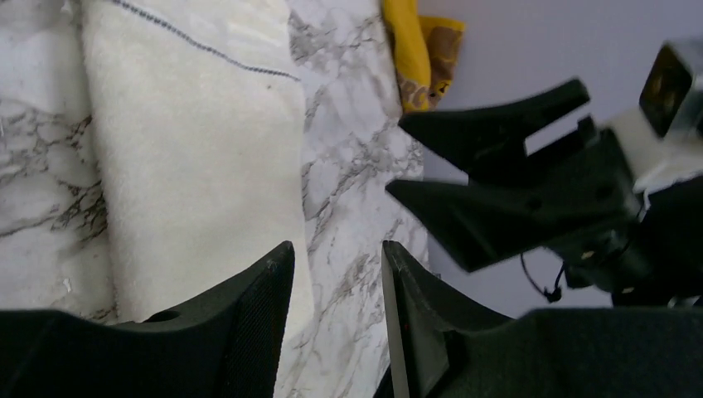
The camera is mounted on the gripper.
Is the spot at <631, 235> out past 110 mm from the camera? yes
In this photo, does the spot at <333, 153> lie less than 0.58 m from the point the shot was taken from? yes
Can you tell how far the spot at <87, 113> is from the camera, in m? 0.171 m
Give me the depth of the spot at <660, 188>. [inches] 9.0 in
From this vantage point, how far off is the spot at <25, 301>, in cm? 15.1 cm
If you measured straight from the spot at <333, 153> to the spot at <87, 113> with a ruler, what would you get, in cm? 24.4 cm
